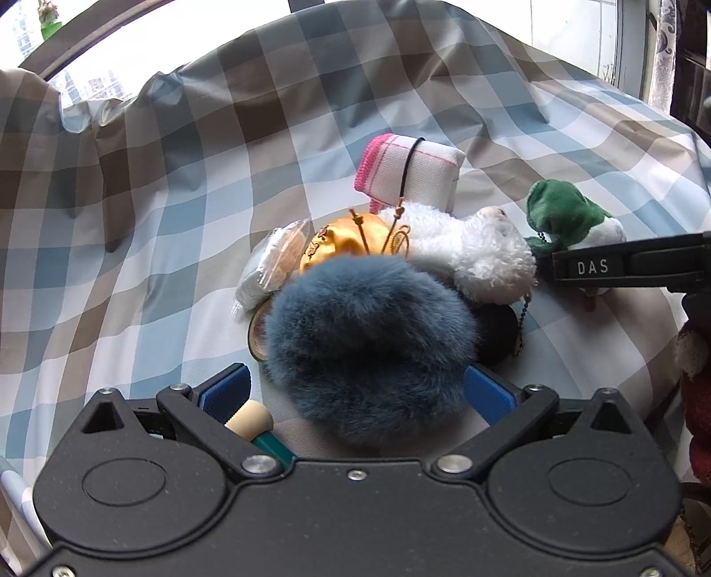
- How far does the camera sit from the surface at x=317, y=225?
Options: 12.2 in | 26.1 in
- 12.2 in
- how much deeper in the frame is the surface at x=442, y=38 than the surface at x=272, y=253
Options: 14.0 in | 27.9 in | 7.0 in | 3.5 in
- 7.0 in
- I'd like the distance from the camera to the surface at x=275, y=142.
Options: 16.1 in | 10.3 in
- 16.1 in
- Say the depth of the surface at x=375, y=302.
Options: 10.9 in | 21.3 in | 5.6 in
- 5.6 in
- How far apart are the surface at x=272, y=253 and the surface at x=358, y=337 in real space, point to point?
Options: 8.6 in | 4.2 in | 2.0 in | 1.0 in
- 4.2 in
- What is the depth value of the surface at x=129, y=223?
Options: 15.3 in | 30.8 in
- 15.3 in
